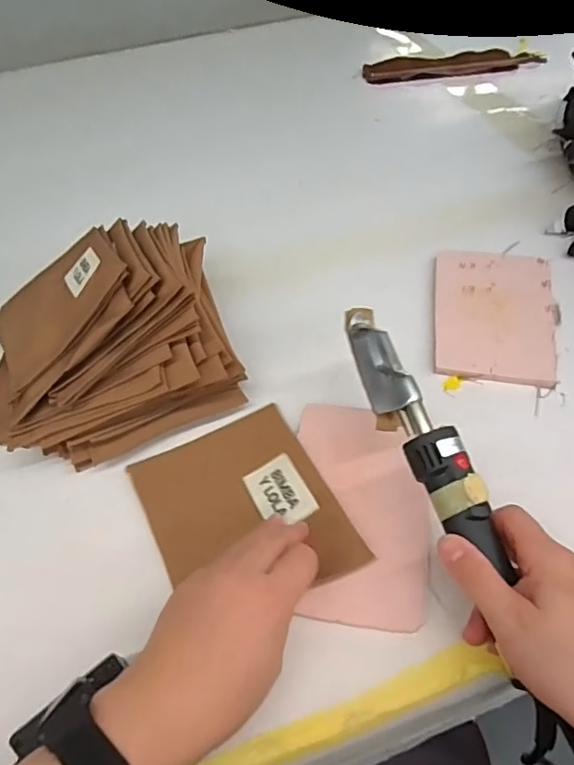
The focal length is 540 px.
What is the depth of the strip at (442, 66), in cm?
95.0
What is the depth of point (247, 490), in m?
0.417
